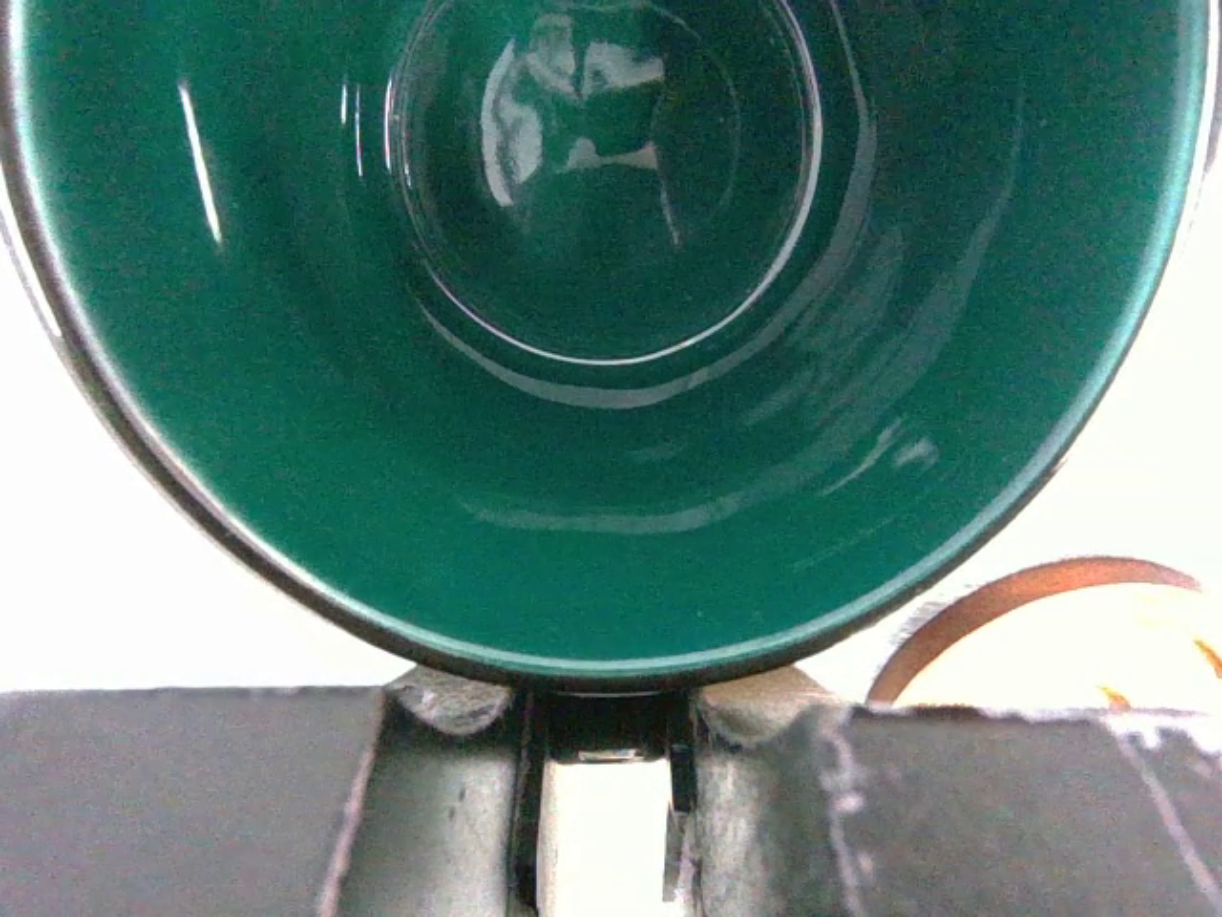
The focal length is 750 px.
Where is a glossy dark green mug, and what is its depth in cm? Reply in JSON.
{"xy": [600, 344], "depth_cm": 15.2}
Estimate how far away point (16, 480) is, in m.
0.168
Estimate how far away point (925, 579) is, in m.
0.079
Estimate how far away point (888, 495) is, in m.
0.092
